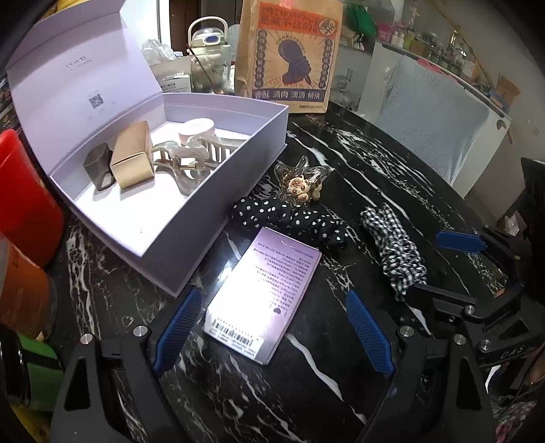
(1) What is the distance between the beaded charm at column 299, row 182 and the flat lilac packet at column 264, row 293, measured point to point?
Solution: about 9.5 centimetres
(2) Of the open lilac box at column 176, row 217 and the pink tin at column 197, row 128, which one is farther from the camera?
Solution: the pink tin
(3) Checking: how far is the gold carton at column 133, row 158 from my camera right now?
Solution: about 17.4 centimetres
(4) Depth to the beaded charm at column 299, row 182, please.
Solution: about 17.2 centimetres
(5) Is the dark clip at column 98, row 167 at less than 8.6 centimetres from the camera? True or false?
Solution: false
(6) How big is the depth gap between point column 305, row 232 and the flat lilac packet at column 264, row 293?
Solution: about 2.8 centimetres
